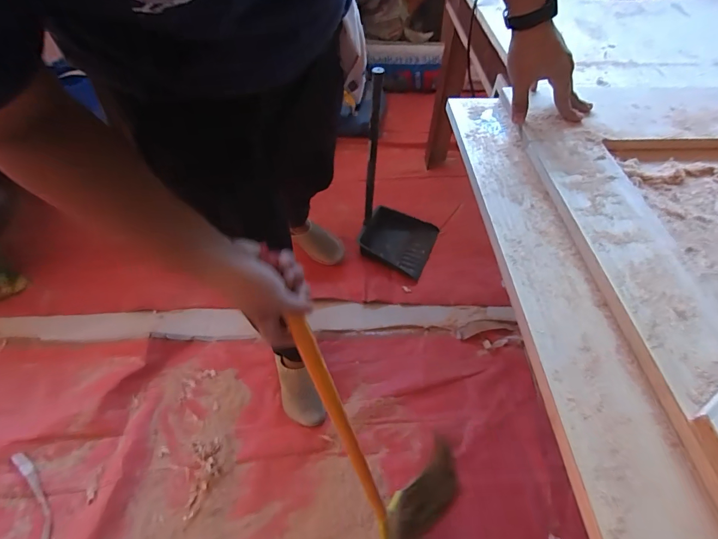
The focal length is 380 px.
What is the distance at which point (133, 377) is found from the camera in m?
1.113

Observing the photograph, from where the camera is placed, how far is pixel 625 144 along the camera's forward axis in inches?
21.21

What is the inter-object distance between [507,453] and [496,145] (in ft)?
2.787

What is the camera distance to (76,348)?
1.194m

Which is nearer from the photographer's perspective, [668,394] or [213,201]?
[668,394]

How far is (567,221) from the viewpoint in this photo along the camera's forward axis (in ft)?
1.491

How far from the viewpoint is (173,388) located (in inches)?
43.49

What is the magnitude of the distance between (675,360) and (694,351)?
23 mm

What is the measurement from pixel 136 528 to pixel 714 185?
131.9 centimetres

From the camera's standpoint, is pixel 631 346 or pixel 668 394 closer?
pixel 668 394

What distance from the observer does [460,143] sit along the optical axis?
1.843 ft

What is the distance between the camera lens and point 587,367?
346 millimetres

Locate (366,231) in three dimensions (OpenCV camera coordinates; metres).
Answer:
(0.027, -0.146, 1.450)

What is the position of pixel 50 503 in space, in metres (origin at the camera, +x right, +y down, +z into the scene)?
(-0.766, 0.581, 0.938)

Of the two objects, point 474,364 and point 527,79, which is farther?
point 474,364

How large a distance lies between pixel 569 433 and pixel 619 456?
0.126 feet

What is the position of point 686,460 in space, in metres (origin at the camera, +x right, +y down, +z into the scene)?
(0.254, 0.148, 0.293)

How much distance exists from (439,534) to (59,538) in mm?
904

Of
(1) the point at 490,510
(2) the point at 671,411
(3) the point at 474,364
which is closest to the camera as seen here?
(2) the point at 671,411

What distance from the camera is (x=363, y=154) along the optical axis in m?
1.527

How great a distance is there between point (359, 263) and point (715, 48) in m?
1.055

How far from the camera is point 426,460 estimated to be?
3.296ft

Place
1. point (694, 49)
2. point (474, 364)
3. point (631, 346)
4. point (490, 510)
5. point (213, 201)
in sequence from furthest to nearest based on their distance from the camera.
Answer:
point (474, 364), point (490, 510), point (694, 49), point (213, 201), point (631, 346)
